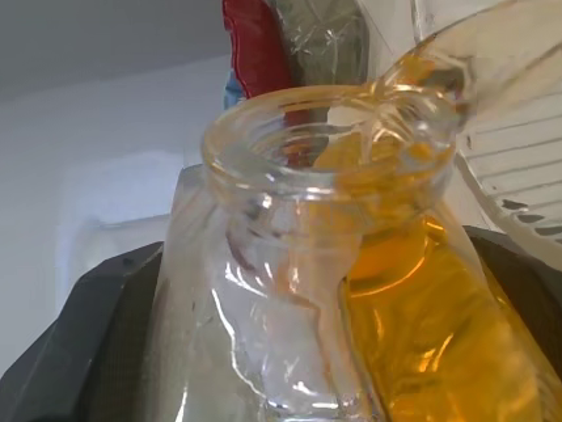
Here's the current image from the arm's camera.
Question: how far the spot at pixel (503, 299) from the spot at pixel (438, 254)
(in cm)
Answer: Roughly 1.2 centimeters

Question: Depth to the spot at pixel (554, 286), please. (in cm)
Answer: Roughly 7.3 centimeters

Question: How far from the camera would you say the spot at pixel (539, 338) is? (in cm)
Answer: Roughly 7.3 centimeters

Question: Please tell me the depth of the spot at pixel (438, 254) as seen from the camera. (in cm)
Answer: Roughly 7.9 centimeters

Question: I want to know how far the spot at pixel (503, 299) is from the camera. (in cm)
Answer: Roughly 7.8 centimeters

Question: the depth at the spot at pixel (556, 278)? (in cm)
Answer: Roughly 7.4 centimeters

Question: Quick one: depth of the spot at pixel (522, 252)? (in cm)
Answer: Roughly 8.3 centimeters

